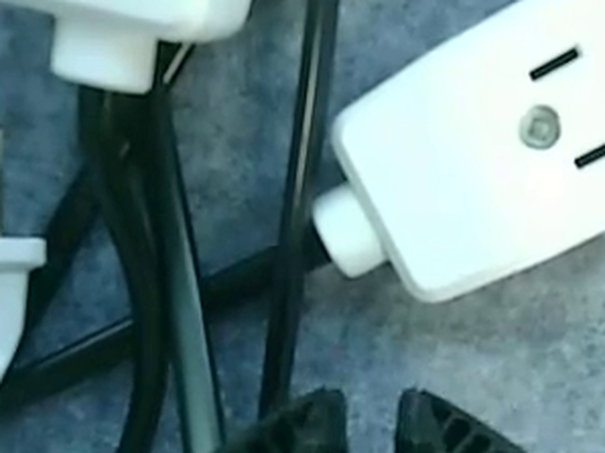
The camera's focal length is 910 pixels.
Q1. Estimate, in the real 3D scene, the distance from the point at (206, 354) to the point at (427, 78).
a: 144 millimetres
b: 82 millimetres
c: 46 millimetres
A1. c

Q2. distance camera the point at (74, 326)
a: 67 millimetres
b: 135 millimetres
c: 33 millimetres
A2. b

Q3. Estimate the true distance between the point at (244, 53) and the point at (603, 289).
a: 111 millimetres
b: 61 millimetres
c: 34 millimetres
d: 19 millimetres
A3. b

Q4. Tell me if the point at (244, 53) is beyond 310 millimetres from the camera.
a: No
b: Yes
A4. a

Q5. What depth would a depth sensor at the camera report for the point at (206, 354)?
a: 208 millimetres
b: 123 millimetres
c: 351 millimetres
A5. b

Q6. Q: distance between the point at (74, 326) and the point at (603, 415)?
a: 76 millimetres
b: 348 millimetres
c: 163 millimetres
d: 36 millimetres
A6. a

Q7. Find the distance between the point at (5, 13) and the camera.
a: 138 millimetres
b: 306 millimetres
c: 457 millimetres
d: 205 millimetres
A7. a

